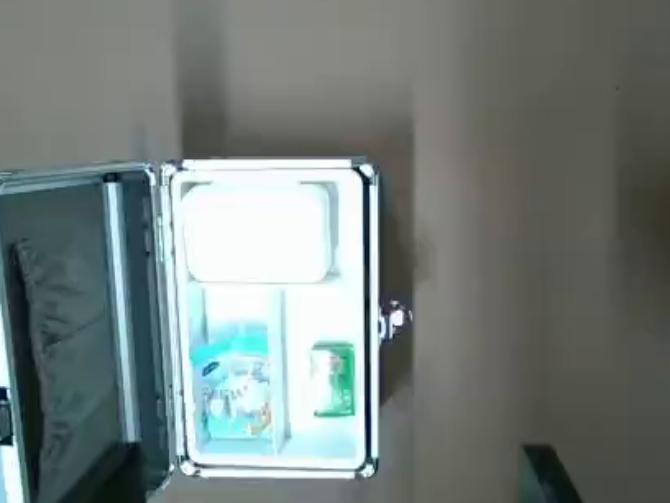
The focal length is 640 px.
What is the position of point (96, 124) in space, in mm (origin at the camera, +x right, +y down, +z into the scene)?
(-220, -118, 599)

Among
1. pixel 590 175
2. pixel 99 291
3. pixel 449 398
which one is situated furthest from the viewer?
pixel 449 398

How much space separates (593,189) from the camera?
22.42 inches

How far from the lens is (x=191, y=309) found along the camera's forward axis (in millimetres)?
520

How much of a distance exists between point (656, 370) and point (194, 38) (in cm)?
53.1

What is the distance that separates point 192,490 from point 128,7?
47.1 cm

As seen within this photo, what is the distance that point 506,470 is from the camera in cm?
62.5

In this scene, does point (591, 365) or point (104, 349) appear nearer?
point (104, 349)

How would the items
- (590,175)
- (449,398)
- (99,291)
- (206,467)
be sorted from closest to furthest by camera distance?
(99,291) < (206,467) < (590,175) < (449,398)

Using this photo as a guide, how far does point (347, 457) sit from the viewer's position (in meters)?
0.513

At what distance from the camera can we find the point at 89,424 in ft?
1.502

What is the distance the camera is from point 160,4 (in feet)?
1.887

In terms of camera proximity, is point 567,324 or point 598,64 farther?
point 567,324

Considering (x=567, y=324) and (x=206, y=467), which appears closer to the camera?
(x=206, y=467)

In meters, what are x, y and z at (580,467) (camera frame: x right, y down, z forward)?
(0.243, 0.214, 0.618)

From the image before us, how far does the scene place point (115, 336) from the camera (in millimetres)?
488

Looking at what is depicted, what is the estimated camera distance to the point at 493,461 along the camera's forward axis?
2.048 feet

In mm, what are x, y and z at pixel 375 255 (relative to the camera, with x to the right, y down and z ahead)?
(32, 3, 495)

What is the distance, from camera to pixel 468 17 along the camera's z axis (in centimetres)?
55.3

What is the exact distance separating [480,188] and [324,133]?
0.151 m

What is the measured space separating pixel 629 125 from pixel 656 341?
8.07 inches

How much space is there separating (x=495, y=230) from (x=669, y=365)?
215 millimetres

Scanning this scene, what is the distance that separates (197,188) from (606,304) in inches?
15.19
